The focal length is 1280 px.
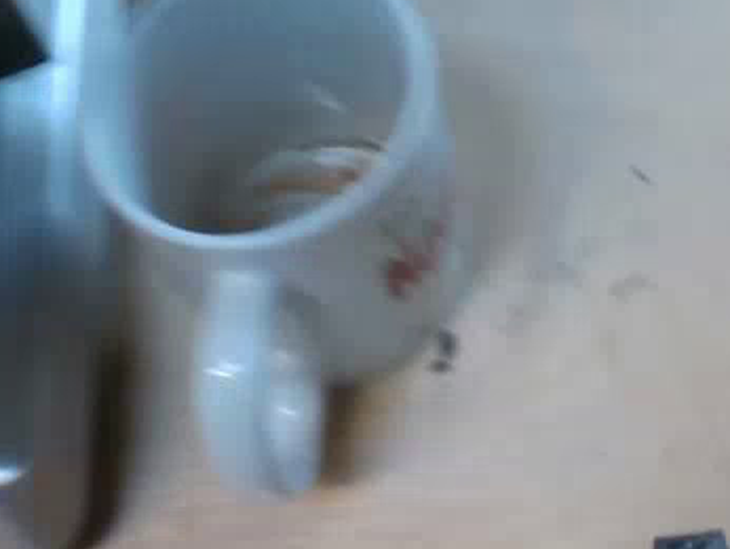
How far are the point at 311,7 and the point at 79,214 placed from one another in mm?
91

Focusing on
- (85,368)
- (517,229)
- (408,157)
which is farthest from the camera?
(517,229)

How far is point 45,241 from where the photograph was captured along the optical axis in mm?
350

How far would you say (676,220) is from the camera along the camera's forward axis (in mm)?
375

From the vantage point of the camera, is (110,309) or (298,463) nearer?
(298,463)

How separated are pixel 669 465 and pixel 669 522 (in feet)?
0.052

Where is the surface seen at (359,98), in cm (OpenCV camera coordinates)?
(-0.1, -4.7, 34.6)

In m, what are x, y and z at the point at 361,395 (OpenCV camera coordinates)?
(-0.001, 0.035, 0.369)

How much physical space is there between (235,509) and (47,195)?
10.1 cm

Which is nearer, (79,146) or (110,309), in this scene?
(79,146)

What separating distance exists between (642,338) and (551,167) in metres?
0.062

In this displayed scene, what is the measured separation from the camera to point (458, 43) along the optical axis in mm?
416

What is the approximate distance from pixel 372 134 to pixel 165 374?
0.095 m

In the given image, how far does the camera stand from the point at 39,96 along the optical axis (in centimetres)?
36.8

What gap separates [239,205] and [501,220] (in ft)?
0.255

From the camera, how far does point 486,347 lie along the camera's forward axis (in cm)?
36.9

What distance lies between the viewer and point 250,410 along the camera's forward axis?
0.291m

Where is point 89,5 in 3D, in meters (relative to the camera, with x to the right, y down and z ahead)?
(-0.081, -0.079, 0.391)

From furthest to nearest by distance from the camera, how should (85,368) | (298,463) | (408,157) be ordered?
(85,368) → (298,463) → (408,157)

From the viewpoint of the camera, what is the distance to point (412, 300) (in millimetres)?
344

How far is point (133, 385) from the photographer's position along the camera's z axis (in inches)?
15.10

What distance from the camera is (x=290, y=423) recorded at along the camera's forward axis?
12.49 inches

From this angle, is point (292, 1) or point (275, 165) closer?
point (292, 1)
